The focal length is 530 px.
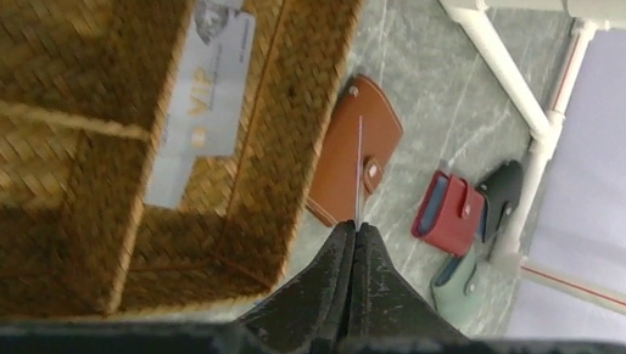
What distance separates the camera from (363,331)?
76 mm

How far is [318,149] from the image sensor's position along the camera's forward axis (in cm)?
30.0

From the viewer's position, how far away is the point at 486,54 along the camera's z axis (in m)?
0.521

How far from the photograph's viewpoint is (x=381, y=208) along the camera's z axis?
18.93 inches

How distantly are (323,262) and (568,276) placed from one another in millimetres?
632

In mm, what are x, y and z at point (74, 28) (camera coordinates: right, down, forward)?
(-107, -67, 252)

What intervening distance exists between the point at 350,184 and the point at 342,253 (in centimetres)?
28.8

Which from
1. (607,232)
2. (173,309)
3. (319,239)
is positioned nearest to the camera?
(173,309)

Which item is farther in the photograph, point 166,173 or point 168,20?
point 166,173

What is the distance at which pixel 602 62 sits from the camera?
2.709 ft

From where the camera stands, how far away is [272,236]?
317 mm

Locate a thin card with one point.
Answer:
(359, 170)

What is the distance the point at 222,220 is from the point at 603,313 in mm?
736

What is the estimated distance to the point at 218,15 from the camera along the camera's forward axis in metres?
0.297

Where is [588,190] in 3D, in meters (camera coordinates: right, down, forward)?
(0.464, 0.023, 0.833)

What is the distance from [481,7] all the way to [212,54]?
24.5cm

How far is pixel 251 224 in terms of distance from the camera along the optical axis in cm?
32.9

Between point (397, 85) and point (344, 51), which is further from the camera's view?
point (397, 85)
